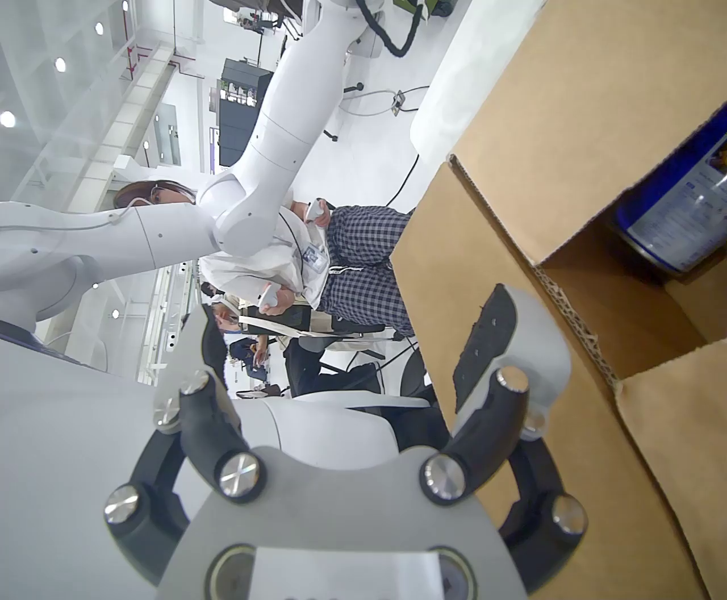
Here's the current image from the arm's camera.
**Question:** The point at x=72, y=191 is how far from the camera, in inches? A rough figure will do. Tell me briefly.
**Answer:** Relative to the camera, the point at x=72, y=191 sits at a depth of 153 in.

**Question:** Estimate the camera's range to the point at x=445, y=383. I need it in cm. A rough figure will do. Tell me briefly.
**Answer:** Along the camera's viewing axis, the point at x=445, y=383 is 20 cm out.

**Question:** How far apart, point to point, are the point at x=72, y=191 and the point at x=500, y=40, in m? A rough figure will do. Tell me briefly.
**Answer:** The estimated distance from the point at x=500, y=40 to the point at x=72, y=191 is 5.90 m.

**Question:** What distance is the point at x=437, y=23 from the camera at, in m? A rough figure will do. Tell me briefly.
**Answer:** From the viewpoint of this photo, the point at x=437, y=23 is 1.39 m away.

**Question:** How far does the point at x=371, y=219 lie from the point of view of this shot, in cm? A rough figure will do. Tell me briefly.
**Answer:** In this image, the depth of the point at x=371, y=219 is roughly 83 cm.

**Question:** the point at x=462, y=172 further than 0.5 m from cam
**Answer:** no

